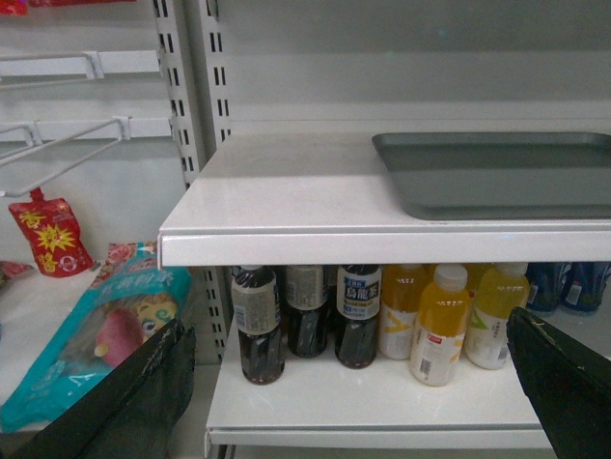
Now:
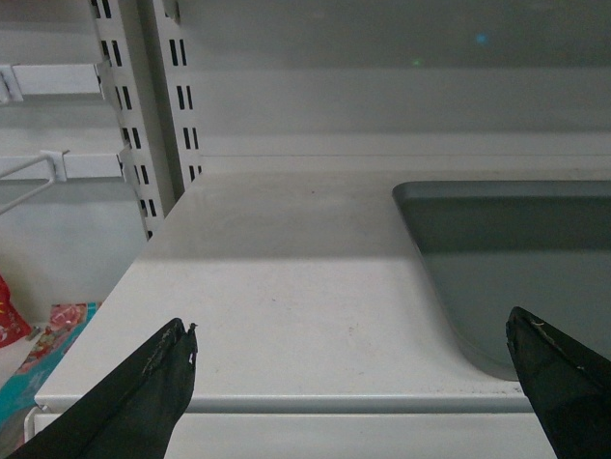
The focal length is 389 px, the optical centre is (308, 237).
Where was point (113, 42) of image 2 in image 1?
[168, 34]
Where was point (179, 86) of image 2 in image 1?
[215, 67]
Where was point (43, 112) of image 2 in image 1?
[114, 87]
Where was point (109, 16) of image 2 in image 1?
[166, 16]
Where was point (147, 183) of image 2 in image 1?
[187, 143]
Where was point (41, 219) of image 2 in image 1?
[106, 173]
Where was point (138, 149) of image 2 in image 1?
[182, 116]
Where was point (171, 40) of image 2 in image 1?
[211, 33]
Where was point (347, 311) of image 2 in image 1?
[337, 197]
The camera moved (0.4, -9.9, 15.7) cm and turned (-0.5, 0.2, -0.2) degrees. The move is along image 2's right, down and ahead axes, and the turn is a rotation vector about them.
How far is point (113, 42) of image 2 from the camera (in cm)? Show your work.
Same point in image 1: (168, 34)
Lens distortion: small
With the camera's turn undone = (168, 34) rotated by (0.5, -0.2, 0.2) degrees = (167, 29)
Parallax in x = 167 - 113 = 54 px
Pixels from centre = 167 - 308 = -141 px
Depth = (focal length * move right - pixels from centre * move ahead) / parallax = (389 * 0.4 - (-141) * 15.7) / 54 = (155.6 - (-2213.7)) / 54 = 2369.3 / 54 = 43.9 cm
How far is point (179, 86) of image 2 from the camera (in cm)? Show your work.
Same point in image 1: (215, 67)
Lens distortion: small
With the camera's turn undone = (215, 67) rotated by (0.5, -0.2, 0.2) degrees = (214, 62)
Parallax in x = 214 - 179 = 35 px
Pixels from centre = 214 - 308 = -94 px
Depth = (focal length * move right - pixels from centre * move ahead) / parallax = (389 * 0.4 - (-94) * 15.7) / 35 = (155.6 - (-1475.8)) / 35 = 1631.4 / 35 = 46.6 cm
